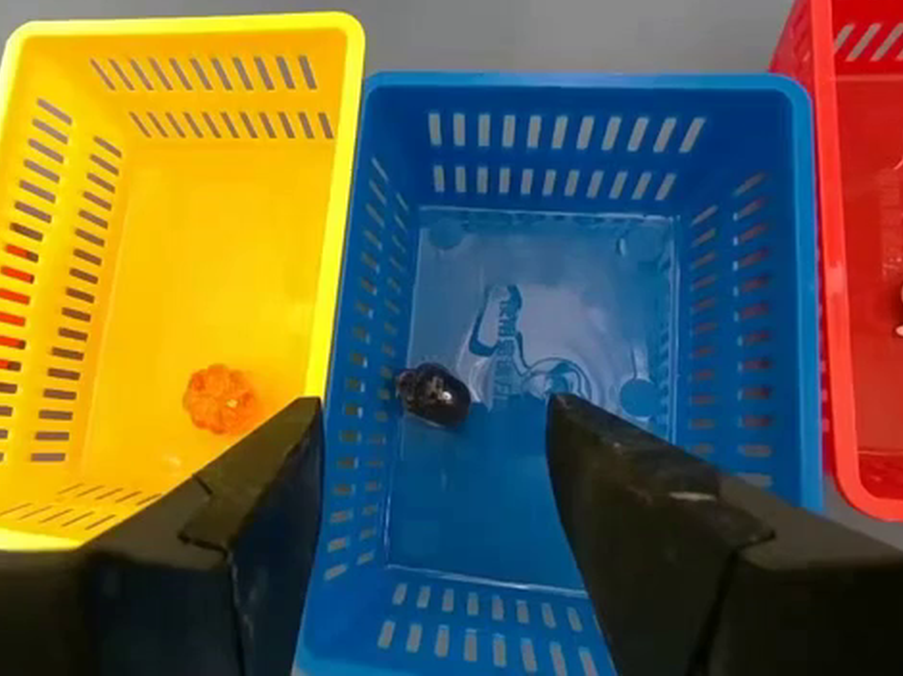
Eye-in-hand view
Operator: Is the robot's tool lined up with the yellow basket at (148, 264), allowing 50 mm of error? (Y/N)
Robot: N.
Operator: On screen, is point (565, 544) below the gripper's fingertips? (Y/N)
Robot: Y.
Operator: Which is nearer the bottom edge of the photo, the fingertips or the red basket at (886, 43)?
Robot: The fingertips.
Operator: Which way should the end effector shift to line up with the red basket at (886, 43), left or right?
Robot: Right.
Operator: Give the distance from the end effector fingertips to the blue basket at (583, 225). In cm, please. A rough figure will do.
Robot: 13 cm.
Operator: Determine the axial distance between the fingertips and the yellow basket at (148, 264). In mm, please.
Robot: 130 mm.
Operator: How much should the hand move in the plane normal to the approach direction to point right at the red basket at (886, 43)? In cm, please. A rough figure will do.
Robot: Right by 15 cm, up by 7 cm.
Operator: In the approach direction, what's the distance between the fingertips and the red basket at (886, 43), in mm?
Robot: 112 mm.
